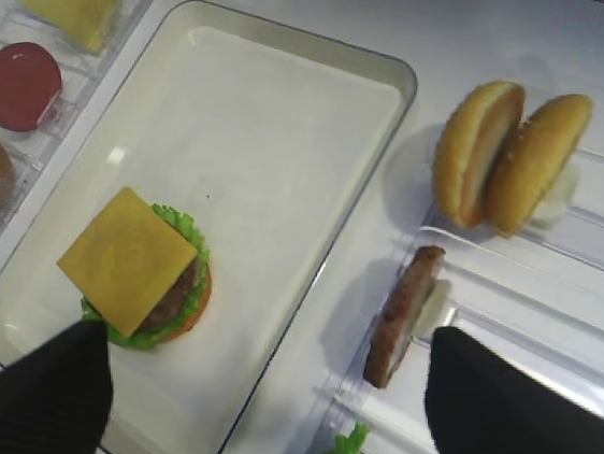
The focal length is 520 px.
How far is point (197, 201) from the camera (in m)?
0.453
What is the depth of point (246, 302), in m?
0.412
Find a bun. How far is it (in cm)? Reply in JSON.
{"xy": [480, 126], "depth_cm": 30.3}
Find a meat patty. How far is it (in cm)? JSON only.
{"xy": [170, 306], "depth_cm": 38.9}
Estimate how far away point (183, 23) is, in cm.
51.5
